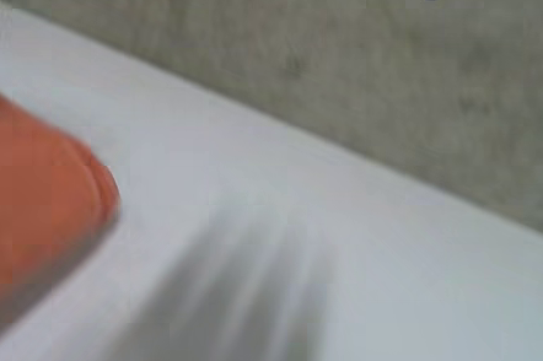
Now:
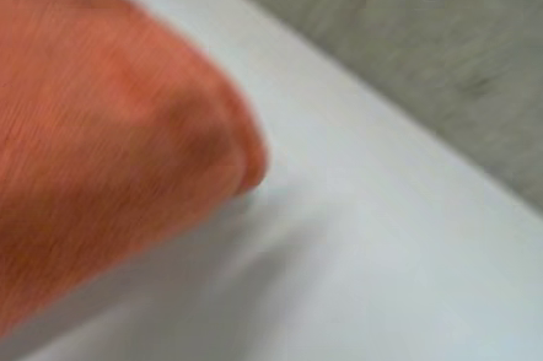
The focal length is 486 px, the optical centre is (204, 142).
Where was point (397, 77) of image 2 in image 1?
[228, 76]
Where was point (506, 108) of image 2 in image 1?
[321, 80]
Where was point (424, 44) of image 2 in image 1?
[242, 42]
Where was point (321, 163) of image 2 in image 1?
[162, 163]
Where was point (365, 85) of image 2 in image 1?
[204, 89]
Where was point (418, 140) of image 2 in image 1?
[257, 125]
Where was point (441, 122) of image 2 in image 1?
[275, 105]
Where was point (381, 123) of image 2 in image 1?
[221, 118]
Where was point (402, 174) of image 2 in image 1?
[242, 156]
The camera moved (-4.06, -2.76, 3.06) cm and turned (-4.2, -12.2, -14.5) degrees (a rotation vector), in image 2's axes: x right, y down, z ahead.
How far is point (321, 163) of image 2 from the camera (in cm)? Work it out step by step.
In image 1: (162, 163)
Lens distortion: small
With the camera's turn undone = (162, 163) rotated by (4.2, 12.2, 14.5) degrees = (265, 130)
Parallax in x = 265 − 321 = -56 px
Pixels from centre = 265 − 204 = 61 px
Depth = (focal length × move right − pixels from centre × move ahead) ÷ parallax = (486 × (-4.06) − 61 × 3.06) ÷ (-56) = (-1973.16 − 186.66) ÷ (-56) = -2159.82 ÷ (-56) = 38.6 cm
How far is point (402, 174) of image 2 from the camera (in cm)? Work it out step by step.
In image 1: (242, 156)
Lens distortion: small
With the camera's turn undone = (242, 156) rotated by (4.2, 12.2, 14.5) degrees = (348, 143)
Parallax in x = 348 − 402 = -54 px
Pixels from centre = 348 − 204 = 144 px
Depth = (focal length × move right − pixels from centre × move ahead) ÷ parallax = (486 × (-4.06) − 144 × 3.06) ÷ (-54) = (-1973.16 − 440.64) ÷ (-54) = -2413.8 ÷ (-54) = 44.7 cm
